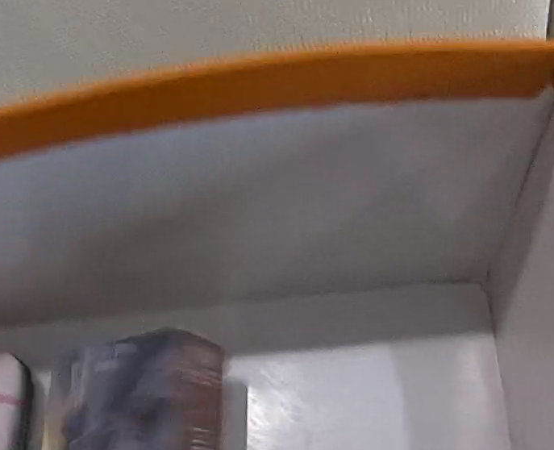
pixel column 406, row 25 depth value (inches) ... 10.2
true distance pixel column 463, row 248 to pixel column 102, row 29 (inches) ... 6.9
pixel column 341, row 364 z-depth (inches) ... 8.4
deeper object, pixel column 463, row 248 vs pixel column 189, row 402 ... pixel column 463, row 248
